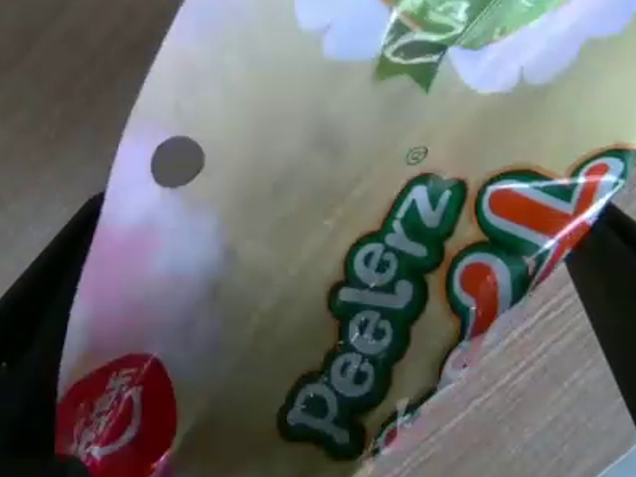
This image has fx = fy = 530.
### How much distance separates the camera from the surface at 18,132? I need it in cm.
~24.1 centimeters

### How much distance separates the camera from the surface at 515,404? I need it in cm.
~25.3 centimeters

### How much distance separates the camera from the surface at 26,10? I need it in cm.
~23.6 centimeters

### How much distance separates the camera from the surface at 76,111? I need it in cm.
~24.1 centimeters

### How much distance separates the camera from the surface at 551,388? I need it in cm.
~25.2 centimeters

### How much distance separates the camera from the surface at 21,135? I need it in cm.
~24.2 centimeters

